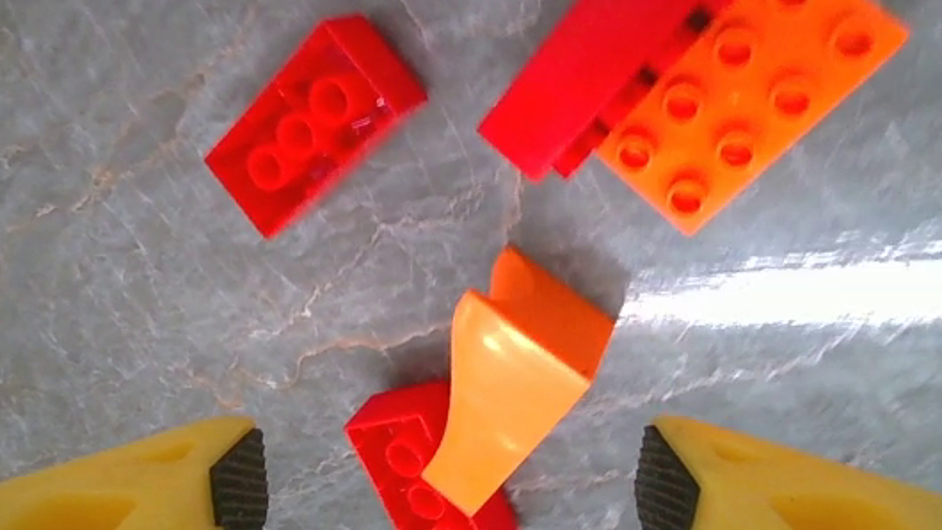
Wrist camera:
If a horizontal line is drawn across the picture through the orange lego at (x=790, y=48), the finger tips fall below it.
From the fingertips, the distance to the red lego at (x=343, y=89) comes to 11.1 centimeters.
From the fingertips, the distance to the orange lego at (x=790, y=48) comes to 11.1 centimeters.
